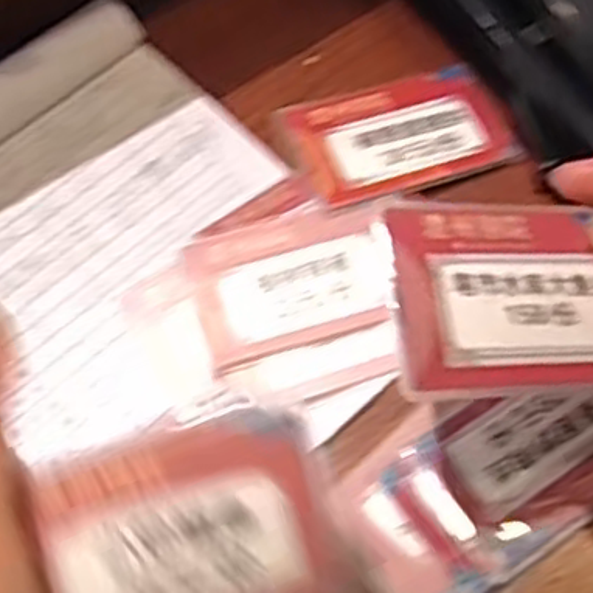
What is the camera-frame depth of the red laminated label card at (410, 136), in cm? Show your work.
Edges: (294, 161), (501, 112)
True size across the view ≈ 8.9 cm
Size in pixels = √((501 − 294)² + (161 − 112)²) = 213 px
Focal length ≈ 970 px
Distance from the camera = focal length × true size / size in pixels = 970 × 8.9 / 213 = 40.5 cm
